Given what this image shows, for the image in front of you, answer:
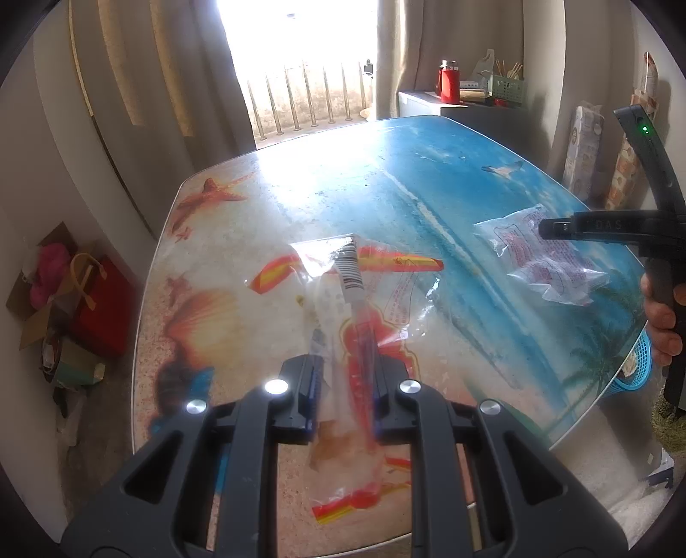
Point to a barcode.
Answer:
(349, 269)

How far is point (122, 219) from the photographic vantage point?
82.8 cm

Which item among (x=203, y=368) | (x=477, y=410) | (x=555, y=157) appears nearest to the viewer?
(x=477, y=410)

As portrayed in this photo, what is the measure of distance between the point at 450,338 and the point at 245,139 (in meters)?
0.998

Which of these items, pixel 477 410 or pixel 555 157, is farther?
pixel 555 157

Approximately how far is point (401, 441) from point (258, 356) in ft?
0.466

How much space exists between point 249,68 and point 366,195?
1.997m

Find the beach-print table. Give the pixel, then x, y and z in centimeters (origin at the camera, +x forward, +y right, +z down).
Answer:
(300, 193), at (32.1, -5.6, -10.1)

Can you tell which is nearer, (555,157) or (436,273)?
(436,273)

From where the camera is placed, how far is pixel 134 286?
35.45 inches

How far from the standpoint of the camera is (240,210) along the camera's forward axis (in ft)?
1.042

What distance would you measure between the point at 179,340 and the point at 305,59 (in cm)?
215.0

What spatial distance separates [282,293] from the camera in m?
0.219

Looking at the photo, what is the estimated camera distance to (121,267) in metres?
0.817

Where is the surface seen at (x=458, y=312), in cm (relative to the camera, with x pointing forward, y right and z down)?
(18.7, 8.7, 3.0)

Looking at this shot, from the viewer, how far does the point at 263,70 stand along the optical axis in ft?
4.910

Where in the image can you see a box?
(56, 301)

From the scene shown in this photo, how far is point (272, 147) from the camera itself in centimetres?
46.0

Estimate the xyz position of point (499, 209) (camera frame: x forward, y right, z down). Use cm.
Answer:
(26.3, 17.9, -7.4)

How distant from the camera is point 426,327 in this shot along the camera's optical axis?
0.183 meters
